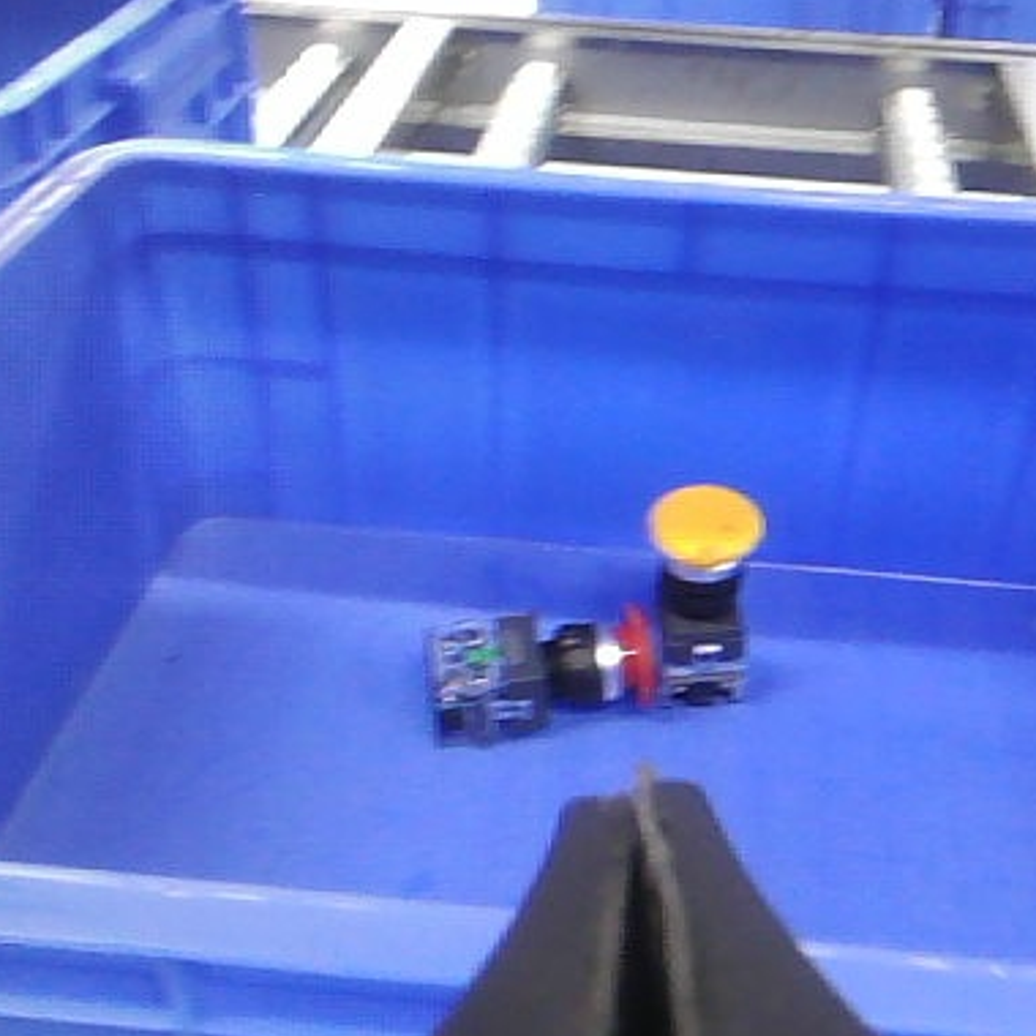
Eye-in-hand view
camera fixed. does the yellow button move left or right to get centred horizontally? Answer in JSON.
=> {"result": "left"}
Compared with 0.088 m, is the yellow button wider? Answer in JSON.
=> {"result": false}
